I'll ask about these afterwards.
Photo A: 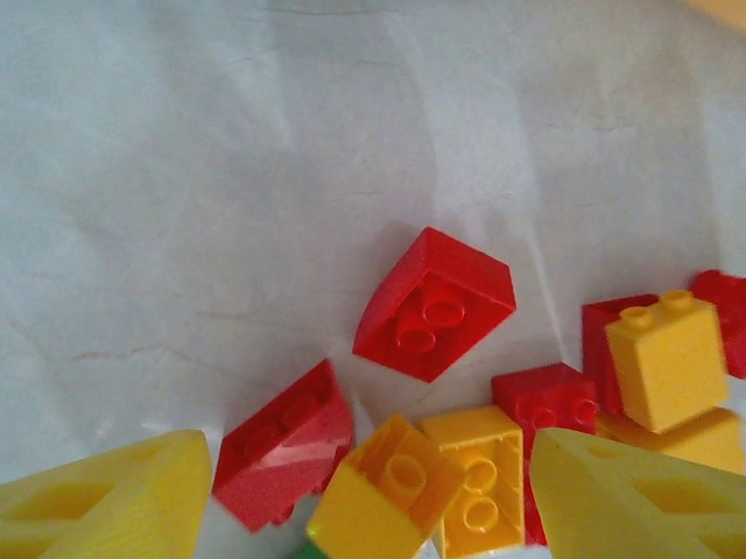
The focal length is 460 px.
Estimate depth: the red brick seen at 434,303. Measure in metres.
0.142 m
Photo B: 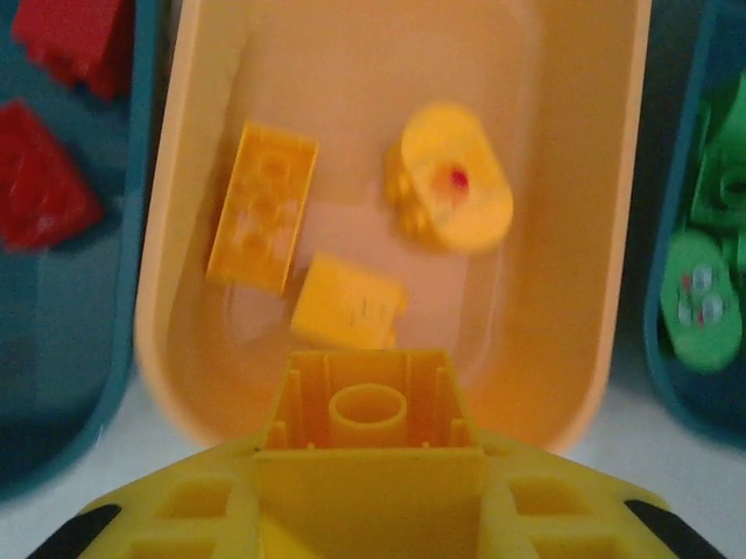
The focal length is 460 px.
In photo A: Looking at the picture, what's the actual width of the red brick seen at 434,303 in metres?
0.038 m
